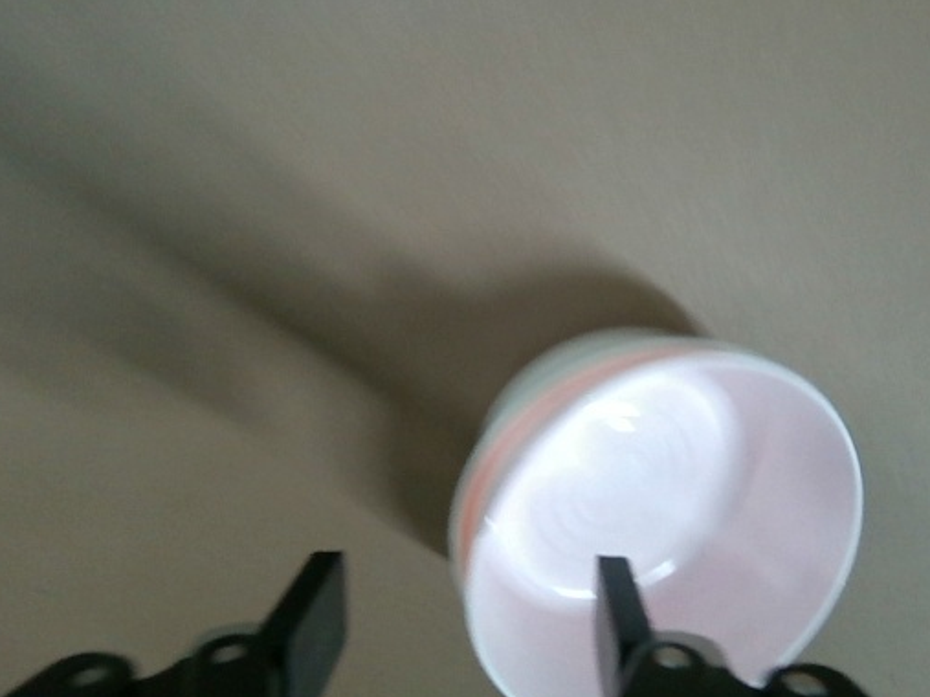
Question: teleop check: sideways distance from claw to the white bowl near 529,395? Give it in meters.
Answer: 0.015 meters to the right

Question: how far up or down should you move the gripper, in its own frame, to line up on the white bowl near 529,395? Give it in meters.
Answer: 0.045 meters up

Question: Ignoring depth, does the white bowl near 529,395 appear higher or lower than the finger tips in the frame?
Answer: higher

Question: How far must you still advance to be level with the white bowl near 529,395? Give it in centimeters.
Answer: ~4.6 centimeters

